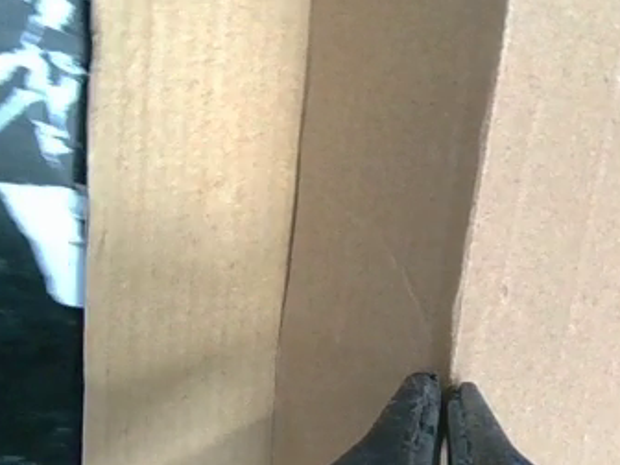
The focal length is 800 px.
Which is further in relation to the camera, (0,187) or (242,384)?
(242,384)

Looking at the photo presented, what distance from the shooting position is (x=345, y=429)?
0.164m

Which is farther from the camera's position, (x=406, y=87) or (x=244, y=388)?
(x=244, y=388)

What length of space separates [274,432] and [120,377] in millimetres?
38

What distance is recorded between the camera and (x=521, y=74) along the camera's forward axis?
0.429 ft

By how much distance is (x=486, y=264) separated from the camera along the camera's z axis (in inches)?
5.42

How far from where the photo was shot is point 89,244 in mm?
155

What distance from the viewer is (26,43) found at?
144mm

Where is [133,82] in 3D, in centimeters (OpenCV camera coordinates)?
(-3.0, -2.6, 15.1)

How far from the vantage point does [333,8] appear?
0.157 meters

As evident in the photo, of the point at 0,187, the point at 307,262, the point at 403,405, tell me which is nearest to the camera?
the point at 403,405

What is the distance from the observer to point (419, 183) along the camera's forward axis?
5.63 inches

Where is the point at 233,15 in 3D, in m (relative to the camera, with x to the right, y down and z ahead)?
(-0.013, -0.040, 0.156)

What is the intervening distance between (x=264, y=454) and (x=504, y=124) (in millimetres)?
95

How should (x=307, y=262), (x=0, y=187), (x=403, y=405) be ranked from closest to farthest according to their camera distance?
(x=403, y=405)
(x=0, y=187)
(x=307, y=262)

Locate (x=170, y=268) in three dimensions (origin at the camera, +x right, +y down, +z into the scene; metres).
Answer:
(-0.026, 0.007, 0.162)

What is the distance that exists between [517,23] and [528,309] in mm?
51

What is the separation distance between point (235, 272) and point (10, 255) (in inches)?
1.62

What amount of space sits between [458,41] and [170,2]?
0.171ft

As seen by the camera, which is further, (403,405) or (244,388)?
(244,388)

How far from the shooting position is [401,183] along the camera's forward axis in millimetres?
146

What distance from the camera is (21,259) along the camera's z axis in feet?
0.496
